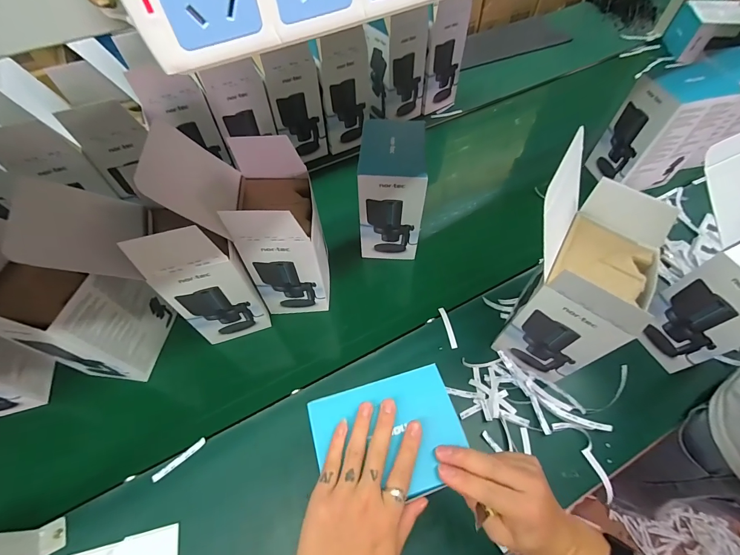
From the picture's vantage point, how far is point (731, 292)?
0.47 meters

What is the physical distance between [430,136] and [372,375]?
766mm

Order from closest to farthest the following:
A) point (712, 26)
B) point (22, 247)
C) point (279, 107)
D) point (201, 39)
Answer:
point (201, 39) < point (22, 247) < point (279, 107) < point (712, 26)

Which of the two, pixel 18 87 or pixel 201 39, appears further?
pixel 18 87

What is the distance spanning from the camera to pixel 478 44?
135.2cm

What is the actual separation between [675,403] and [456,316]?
1.289 ft

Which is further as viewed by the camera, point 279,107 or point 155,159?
point 279,107

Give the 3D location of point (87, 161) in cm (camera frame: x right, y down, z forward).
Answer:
(-49.6, -20.5, 61.7)

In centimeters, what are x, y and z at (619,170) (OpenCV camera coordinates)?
(56.3, -24.0, 79.0)

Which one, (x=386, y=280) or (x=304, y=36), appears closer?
(x=304, y=36)

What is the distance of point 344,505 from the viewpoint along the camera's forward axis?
0.30 metres

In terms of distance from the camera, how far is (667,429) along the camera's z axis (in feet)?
1.93

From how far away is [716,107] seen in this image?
2.204 ft

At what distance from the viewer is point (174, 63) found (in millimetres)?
139

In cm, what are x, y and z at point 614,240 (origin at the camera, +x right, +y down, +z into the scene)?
(33.5, -5.0, 48.0)

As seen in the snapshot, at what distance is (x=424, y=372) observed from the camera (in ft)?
1.27

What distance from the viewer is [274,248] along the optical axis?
0.52 m

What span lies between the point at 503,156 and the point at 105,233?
1924mm

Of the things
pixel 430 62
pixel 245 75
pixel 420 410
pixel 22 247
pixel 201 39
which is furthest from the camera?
pixel 430 62

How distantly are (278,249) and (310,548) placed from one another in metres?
0.36

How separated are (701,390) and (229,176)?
2.887ft

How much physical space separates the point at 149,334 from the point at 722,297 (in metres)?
0.90

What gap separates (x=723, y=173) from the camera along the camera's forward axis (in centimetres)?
44.1
